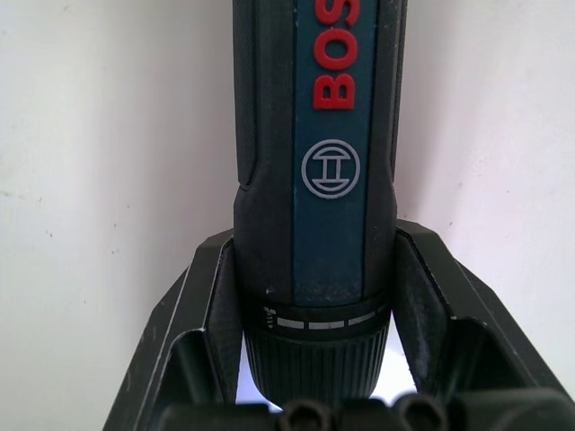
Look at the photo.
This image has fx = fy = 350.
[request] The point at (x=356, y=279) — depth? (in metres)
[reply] Somewhere near 0.075m.
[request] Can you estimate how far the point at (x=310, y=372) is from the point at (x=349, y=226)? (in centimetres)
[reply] My estimate is 3.6cm.
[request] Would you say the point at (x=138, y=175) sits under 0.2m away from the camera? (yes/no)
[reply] Yes.
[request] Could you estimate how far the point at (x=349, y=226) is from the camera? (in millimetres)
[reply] The camera is 71mm from the point at (x=349, y=226).
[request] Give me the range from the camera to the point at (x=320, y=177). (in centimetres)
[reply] Maybe 6.9cm.
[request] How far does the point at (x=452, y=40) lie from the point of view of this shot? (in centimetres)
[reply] I'd say 9.2cm.
